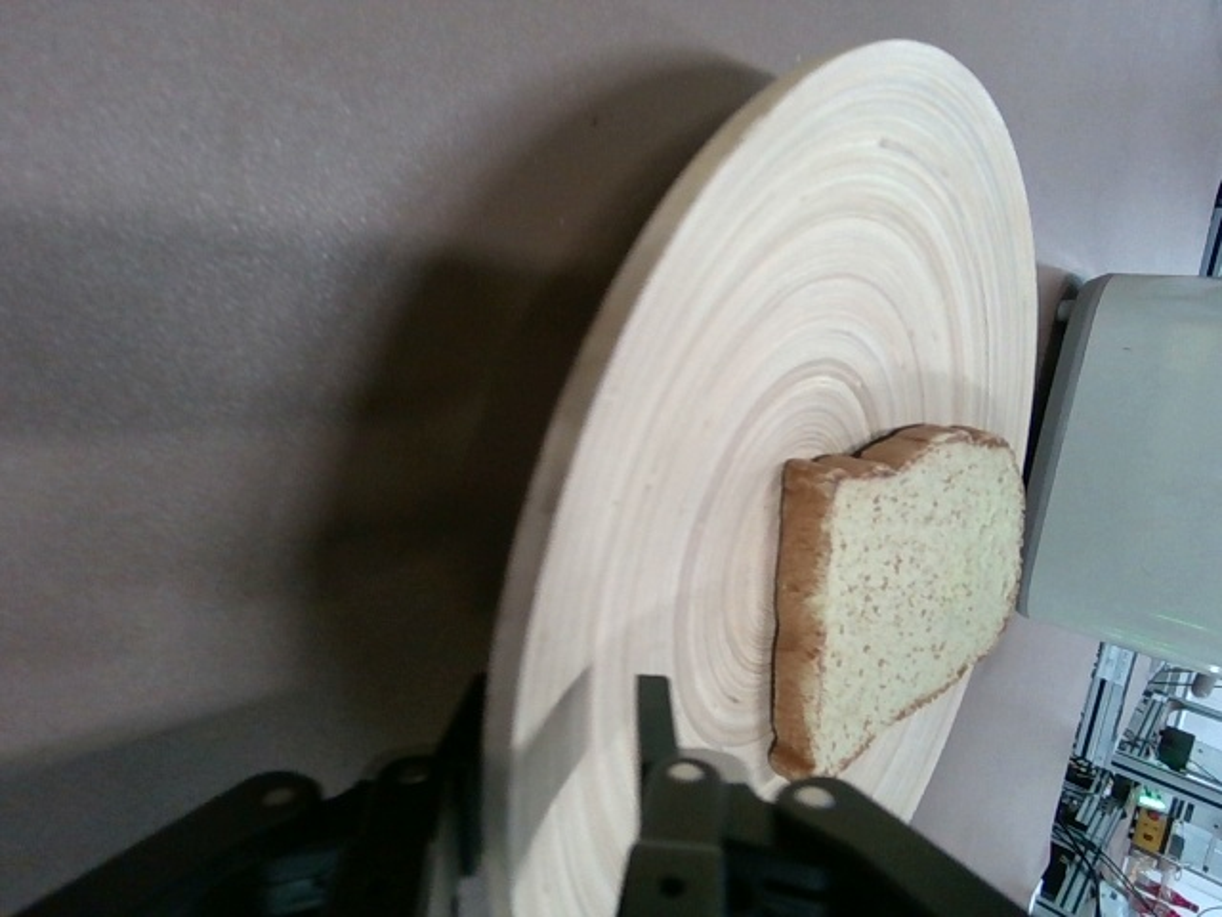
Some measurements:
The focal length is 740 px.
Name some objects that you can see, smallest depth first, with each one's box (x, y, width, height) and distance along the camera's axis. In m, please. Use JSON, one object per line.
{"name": "bread slice", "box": [769, 426, 256, 353], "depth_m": 0.255}
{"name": "gray plastic box", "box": [1020, 275, 202, 397], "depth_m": 0.467}

